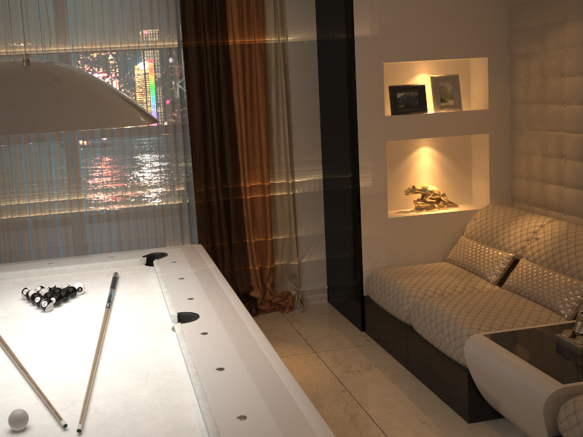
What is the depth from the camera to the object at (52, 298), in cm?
305.4
